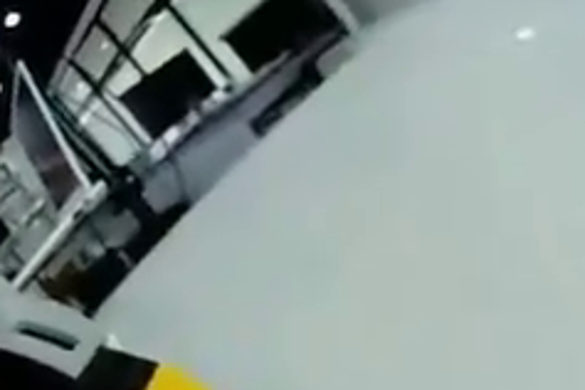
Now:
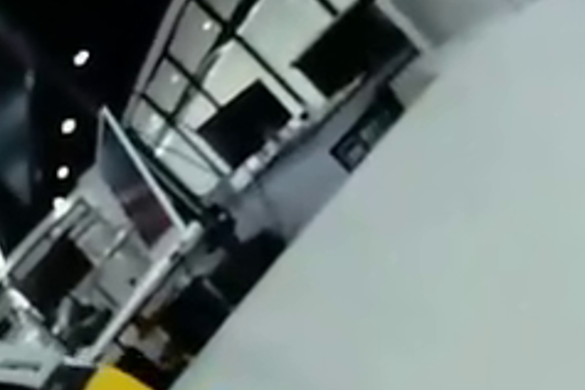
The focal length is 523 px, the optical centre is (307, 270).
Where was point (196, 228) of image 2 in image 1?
[101, 187]
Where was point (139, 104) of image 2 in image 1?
[67, 70]
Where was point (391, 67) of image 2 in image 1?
[318, 46]
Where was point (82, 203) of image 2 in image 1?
[3, 169]
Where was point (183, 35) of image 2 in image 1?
[117, 2]
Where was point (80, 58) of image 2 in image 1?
[11, 19]
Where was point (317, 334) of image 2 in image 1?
[208, 292]
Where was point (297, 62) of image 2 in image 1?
[226, 36]
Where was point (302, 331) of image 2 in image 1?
[195, 290]
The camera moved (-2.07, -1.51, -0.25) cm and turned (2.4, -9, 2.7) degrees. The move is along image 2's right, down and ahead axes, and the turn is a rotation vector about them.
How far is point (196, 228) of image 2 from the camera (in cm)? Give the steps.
Same point in image 1: (101, 187)
Lens distortion: too large to triangulate
Estimated depth: about 76.3 cm
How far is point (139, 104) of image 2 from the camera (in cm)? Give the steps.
Same point in image 1: (67, 70)
Lens distortion: too large to triangulate
Estimated depth: about 445.9 cm
